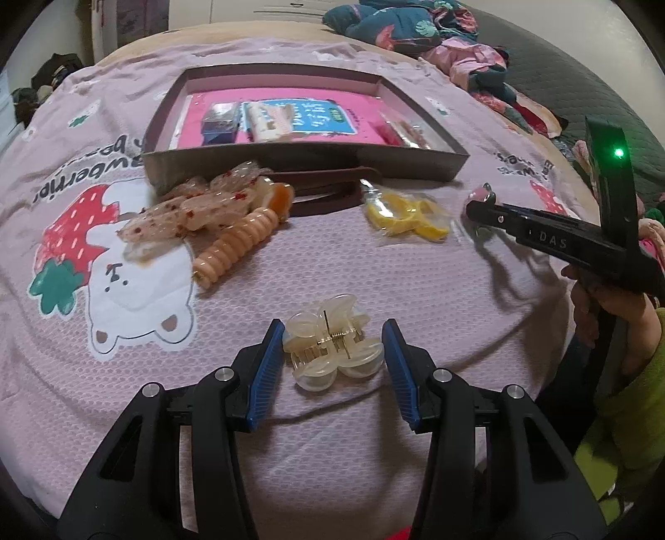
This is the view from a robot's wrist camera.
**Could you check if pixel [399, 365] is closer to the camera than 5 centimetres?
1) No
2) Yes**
1) No

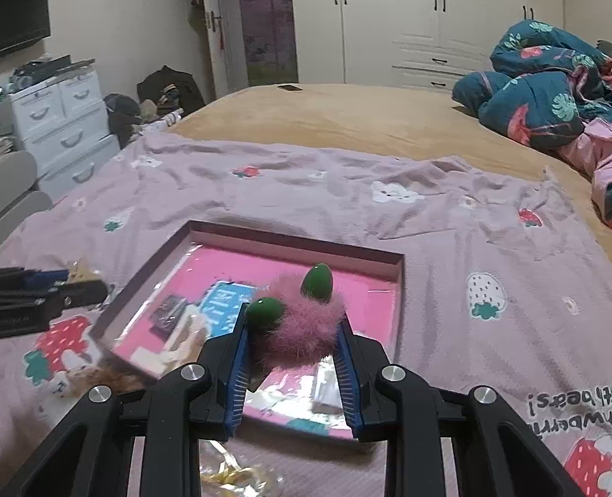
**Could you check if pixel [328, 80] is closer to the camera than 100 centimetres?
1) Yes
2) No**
2) No

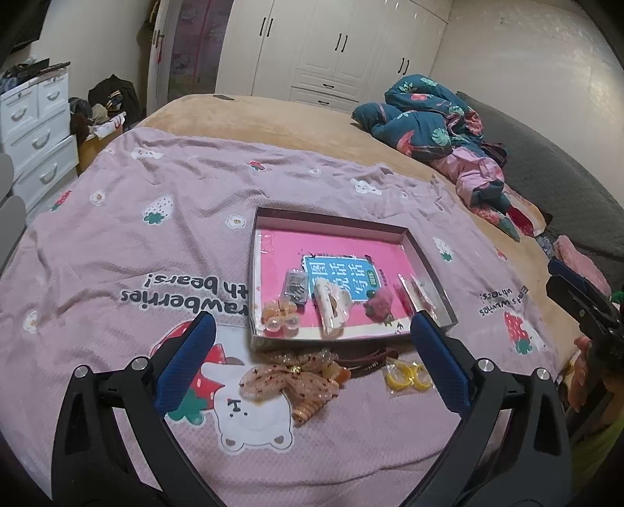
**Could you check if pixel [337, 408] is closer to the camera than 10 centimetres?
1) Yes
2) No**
2) No

